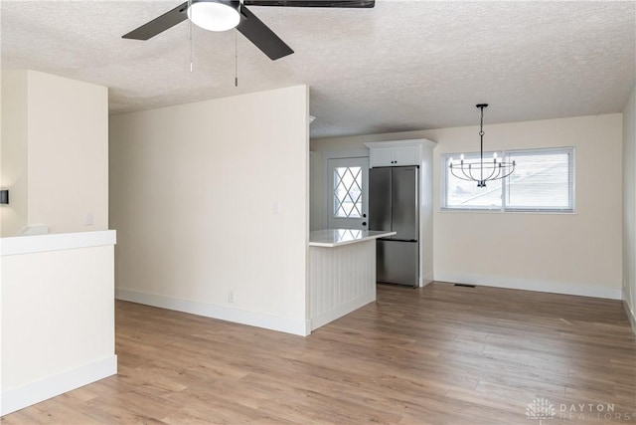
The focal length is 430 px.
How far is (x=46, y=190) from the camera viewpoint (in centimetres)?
377

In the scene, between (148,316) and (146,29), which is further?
(148,316)

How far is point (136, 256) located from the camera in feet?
17.7

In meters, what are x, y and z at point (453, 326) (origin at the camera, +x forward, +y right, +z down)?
(4.33, 1.38, 1.16)

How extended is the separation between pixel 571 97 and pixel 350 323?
332 cm

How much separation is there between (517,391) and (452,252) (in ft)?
12.7

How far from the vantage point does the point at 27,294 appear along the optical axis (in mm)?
2645

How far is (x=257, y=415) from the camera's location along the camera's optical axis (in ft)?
8.36

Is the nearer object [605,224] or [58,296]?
[58,296]

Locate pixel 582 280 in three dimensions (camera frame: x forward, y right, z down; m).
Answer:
(5.71, 3.55, 0.91)

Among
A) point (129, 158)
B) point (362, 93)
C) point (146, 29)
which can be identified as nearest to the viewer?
point (146, 29)

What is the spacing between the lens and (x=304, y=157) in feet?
13.4

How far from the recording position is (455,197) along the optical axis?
6.64m

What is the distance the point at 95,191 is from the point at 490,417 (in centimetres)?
385

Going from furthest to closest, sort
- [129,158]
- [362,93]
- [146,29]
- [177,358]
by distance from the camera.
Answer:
[129,158]
[362,93]
[177,358]
[146,29]

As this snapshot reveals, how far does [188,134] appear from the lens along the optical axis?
4914mm

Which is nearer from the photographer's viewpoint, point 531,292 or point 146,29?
point 146,29

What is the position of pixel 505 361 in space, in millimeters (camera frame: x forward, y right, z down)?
(3391, 1489, 1185)

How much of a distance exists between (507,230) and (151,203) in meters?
4.89

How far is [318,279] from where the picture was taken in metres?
4.33

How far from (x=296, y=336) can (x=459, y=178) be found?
12.6 ft

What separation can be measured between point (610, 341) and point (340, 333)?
2450 mm

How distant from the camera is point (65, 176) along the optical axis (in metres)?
3.90
